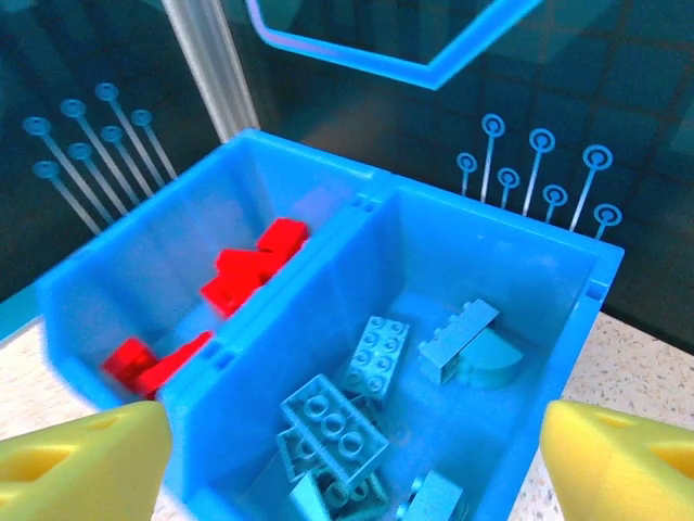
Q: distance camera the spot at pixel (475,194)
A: About 35.9 centimetres
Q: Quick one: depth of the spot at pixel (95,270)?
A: About 30.1 centimetres
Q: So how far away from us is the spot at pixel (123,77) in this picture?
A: About 43.8 centimetres
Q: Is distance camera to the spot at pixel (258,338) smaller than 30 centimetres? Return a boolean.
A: True
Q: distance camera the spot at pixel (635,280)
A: About 30.5 centimetres
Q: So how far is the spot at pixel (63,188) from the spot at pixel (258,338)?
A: About 35.1 centimetres
